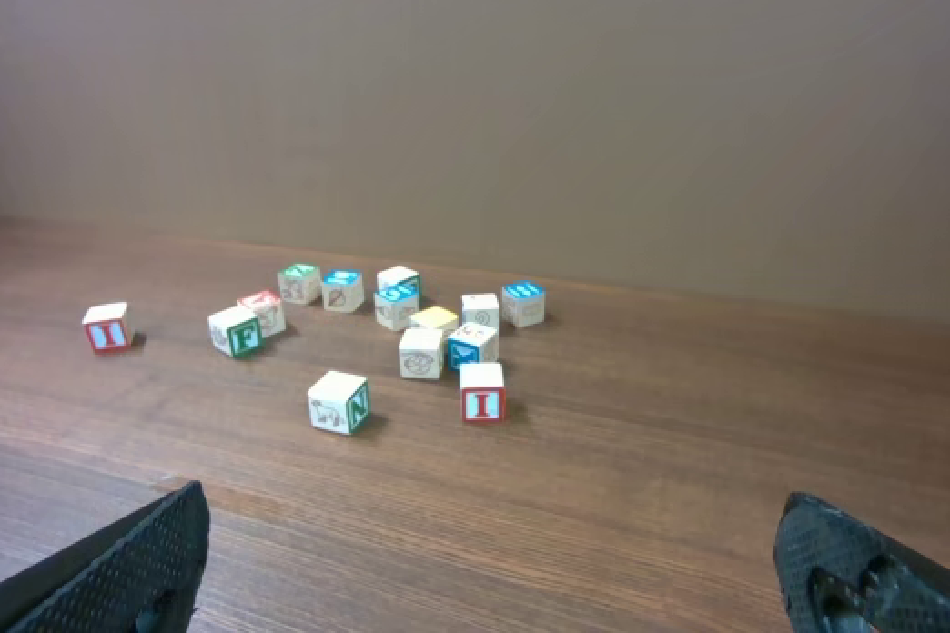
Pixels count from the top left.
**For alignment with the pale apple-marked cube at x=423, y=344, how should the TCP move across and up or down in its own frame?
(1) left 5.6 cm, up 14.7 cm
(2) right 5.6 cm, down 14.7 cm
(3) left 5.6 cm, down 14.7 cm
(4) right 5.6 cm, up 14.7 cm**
3

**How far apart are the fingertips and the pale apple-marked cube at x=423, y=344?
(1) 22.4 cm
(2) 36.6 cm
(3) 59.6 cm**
2

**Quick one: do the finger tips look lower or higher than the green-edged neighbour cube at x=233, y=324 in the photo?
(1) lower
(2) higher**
1

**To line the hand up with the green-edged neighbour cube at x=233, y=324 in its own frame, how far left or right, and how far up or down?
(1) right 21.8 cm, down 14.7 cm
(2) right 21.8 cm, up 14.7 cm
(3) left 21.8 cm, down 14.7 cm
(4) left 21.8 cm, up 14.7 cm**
3

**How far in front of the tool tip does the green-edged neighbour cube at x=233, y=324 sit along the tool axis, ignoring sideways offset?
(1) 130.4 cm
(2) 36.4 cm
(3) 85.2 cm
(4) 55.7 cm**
2

